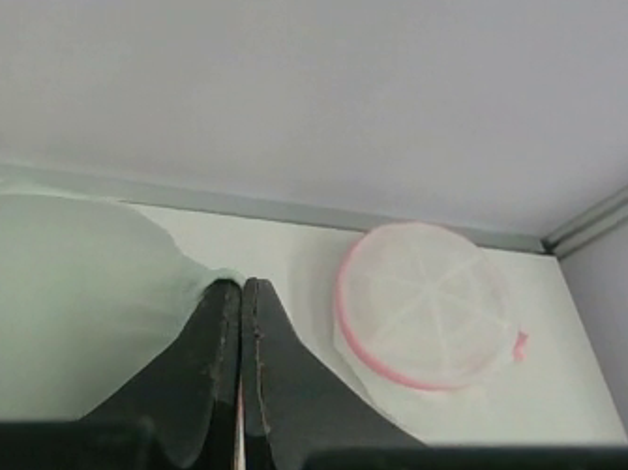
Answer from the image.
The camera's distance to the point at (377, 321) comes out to 644 mm.
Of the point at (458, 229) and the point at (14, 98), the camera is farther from the point at (458, 229).
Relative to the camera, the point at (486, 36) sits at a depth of 599 mm.
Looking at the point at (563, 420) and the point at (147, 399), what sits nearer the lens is the point at (147, 399).
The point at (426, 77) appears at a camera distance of 631 mm.
